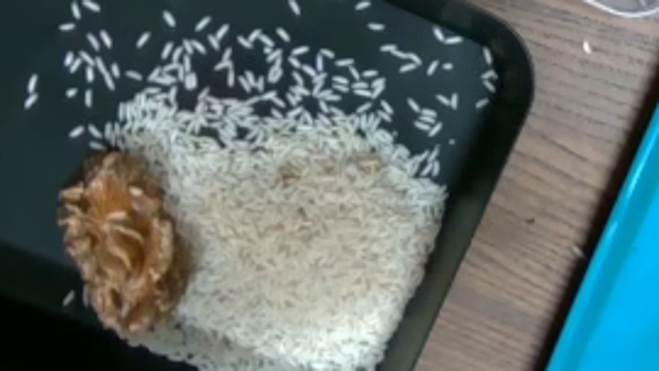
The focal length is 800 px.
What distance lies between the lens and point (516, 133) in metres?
0.296

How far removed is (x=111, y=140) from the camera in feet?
1.074

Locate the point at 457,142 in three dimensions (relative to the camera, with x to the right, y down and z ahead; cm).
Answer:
(5.1, -1.7, 30.8)

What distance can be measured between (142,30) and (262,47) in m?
0.046

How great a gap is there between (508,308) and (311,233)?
86 millimetres

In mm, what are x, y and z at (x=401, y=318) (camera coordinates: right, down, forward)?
(30, 53, 322)

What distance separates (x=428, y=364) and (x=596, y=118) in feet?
0.403

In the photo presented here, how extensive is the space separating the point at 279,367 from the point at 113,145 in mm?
110

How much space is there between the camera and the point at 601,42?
0.972ft

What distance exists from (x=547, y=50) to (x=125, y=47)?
0.534 feet

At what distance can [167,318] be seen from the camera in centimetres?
33.7

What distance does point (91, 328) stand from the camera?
343mm

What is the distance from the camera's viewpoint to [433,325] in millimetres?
316

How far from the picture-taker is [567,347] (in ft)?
1.020

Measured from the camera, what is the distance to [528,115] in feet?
1.001

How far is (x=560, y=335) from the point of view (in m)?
0.314

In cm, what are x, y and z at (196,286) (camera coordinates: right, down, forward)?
(-5.1, 4.0, 33.1)
